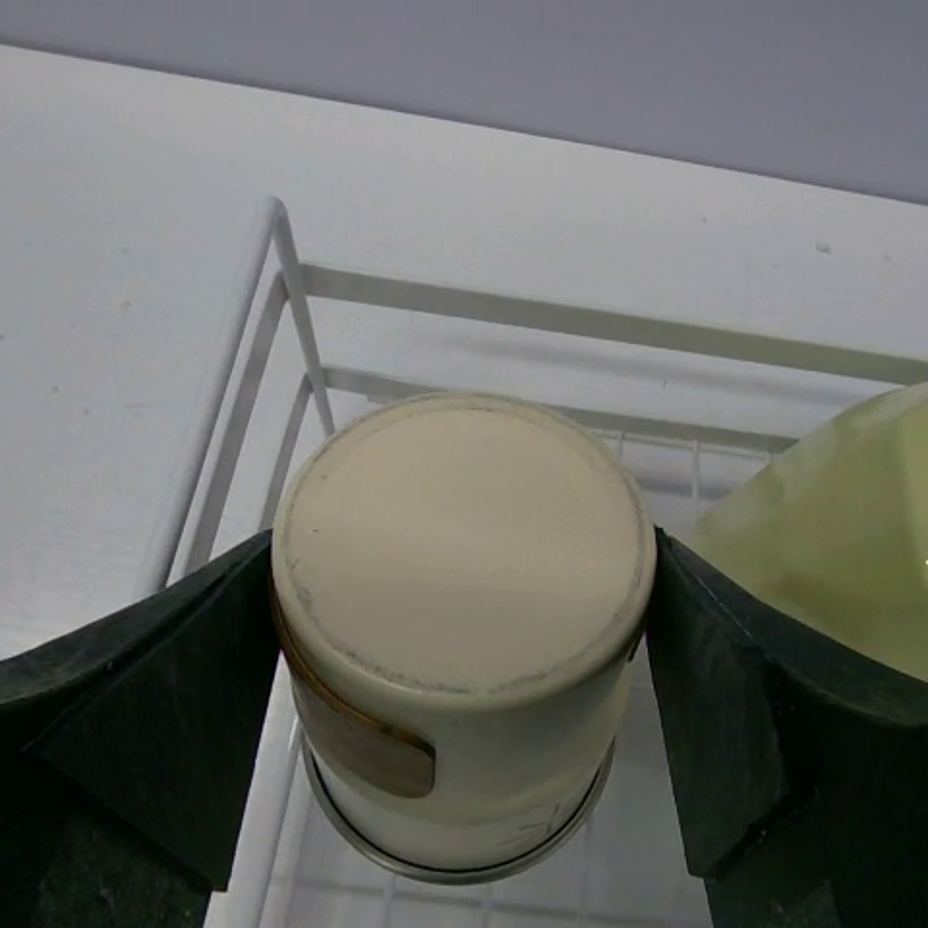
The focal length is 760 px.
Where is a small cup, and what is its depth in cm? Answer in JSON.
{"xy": [464, 542], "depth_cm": 12.7}
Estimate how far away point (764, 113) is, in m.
0.341
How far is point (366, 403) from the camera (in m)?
0.299
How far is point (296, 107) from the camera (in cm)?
35.2
